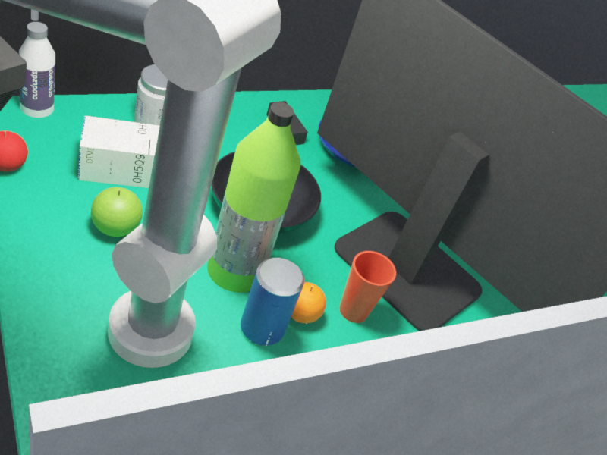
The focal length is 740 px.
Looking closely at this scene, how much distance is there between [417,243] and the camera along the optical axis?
1147 millimetres

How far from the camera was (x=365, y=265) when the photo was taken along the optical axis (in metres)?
1.102

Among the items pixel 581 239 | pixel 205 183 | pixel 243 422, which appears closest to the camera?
pixel 243 422

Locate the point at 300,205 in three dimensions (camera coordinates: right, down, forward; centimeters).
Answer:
(-0.6, -3.7, 124.8)

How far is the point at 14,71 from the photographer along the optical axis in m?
0.930

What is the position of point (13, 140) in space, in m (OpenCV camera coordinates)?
(-0.441, -0.132, 1.123)

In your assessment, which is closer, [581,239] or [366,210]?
[581,239]

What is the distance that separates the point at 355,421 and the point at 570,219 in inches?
19.48

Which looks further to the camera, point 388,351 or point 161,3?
point 161,3

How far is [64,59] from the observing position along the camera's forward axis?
2.773 meters

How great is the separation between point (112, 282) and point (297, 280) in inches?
10.83

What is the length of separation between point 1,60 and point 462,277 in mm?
773

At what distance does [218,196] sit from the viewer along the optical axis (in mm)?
1158

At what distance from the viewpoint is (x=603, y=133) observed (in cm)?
89.5

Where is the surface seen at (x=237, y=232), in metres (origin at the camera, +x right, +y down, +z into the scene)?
(-0.090, 0.007, 1.017)

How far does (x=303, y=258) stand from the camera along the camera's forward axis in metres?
1.186

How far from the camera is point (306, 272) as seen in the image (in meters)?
1.167

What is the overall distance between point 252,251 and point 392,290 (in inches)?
10.25

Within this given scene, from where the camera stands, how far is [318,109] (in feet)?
4.861

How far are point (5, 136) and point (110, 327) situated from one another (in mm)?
367

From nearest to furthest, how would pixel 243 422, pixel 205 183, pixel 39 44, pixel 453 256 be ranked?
pixel 243 422 → pixel 205 183 → pixel 39 44 → pixel 453 256

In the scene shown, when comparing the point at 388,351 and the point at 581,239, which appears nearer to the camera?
the point at 388,351

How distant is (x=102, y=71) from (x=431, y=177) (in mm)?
2012
